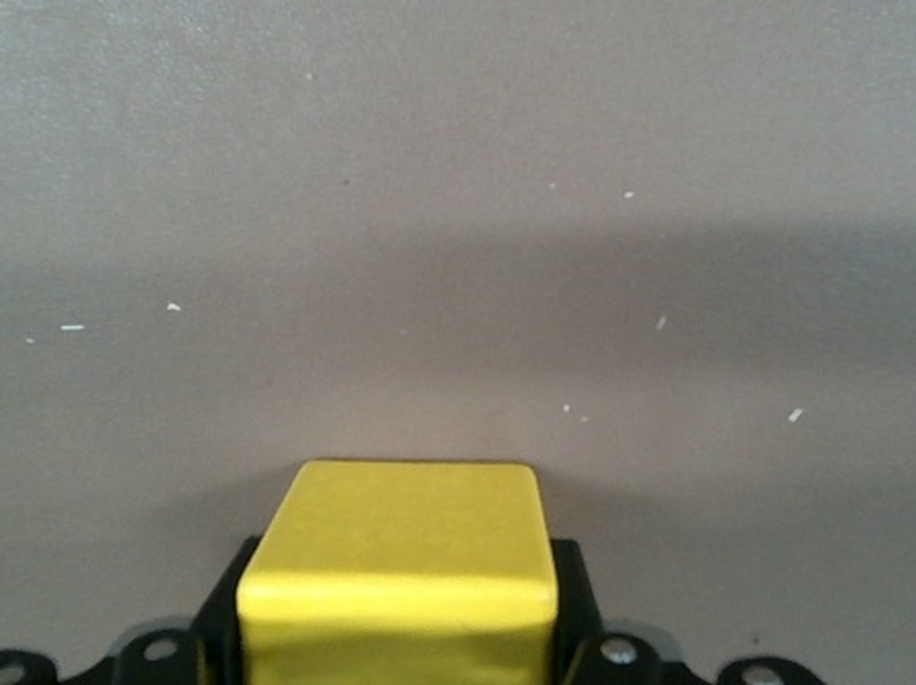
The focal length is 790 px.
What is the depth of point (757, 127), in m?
0.155
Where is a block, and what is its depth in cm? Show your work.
Location: (398, 610)
Edges: (239, 621), (553, 621)
Size in the image = 553 − 239 = 314 px
Actual size ≈ 4.8 cm
Distance = focal length × actual size ÷ size in the image = 790 × 4.8 ÷ 314 = 12.1 cm
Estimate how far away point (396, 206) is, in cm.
15.8
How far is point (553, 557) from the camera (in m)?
0.144
